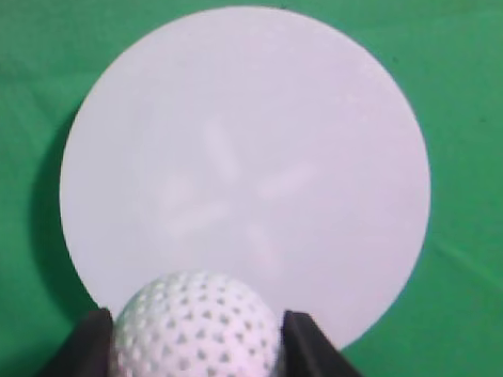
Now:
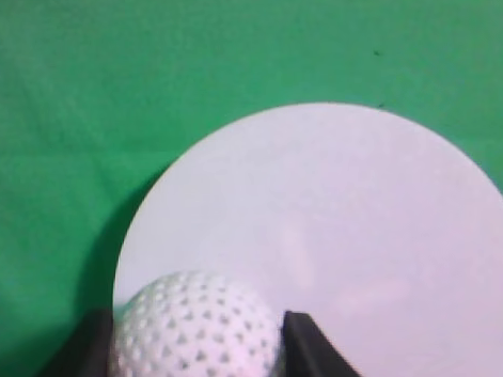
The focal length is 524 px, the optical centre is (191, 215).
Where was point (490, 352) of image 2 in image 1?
[392, 219]
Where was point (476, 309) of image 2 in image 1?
[377, 182]
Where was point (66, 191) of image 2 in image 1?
[8, 119]
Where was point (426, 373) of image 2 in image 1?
[339, 243]
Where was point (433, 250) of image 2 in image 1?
[336, 134]
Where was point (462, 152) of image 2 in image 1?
[357, 43]
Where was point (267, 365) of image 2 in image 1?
moved
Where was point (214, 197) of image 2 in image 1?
[140, 106]
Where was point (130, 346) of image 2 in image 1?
moved
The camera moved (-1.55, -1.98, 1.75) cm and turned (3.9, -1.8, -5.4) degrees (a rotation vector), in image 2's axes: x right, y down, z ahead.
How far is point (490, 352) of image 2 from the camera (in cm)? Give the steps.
Same point in image 1: (392, 219)
Lens distortion: small
With the camera's turn undone = (392, 219) rotated by (-3.9, 1.8, 5.4) degrees = (409, 275)
Shift in x = 409 - 490 = -81 px
Pixels from centre = 409 - 191 = 218 px
Depth = (focal length * move right - pixels from centre * move ahead) / shift = (524 * (-1.55) - 218 * 1.75) / (-81) = (-812.2 - 381.5) / (-81) = -1193.7 / (-81) = 14.7 cm
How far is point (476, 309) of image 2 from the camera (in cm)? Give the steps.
Same point in image 1: (377, 182)
Lens distortion: small
With the camera's turn undone = (377, 182) rotated by (-3.9, 1.8, 5.4) degrees = (396, 236)
Shift in x = 396 - 476 = -80 px
Pixels from centre = 396 - 191 = 205 px
Depth = (focal length * move right - pixels from centre * move ahead) / shift = (524 * (-1.55) - 205 * 1.75) / (-80) = (-812.2 - 358.75) / (-80) = -1170.95 / (-80) = 14.6 cm
